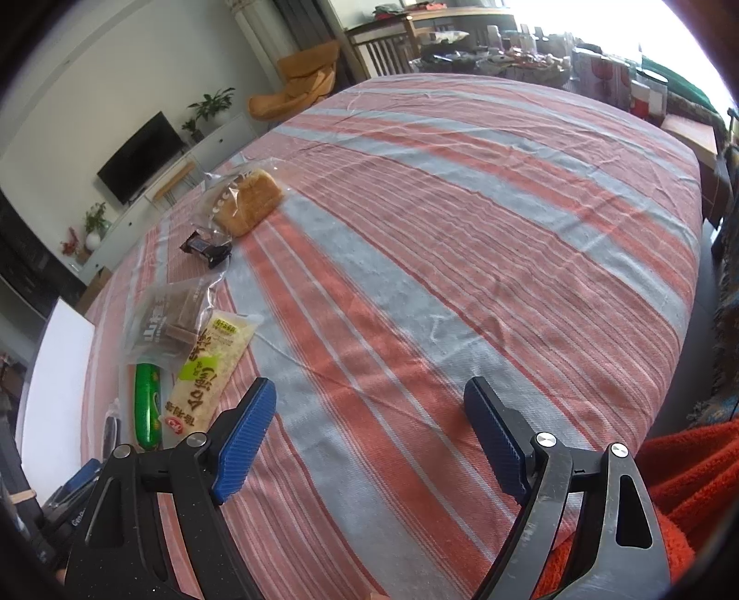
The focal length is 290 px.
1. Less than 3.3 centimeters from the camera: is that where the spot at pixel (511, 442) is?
no
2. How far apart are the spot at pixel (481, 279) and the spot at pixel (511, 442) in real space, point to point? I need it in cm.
10.1
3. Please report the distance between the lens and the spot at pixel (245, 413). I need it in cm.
9.1
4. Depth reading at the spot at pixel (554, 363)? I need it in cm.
11.1
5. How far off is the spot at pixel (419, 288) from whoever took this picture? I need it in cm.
16.3
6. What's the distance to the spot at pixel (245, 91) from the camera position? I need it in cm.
202.6
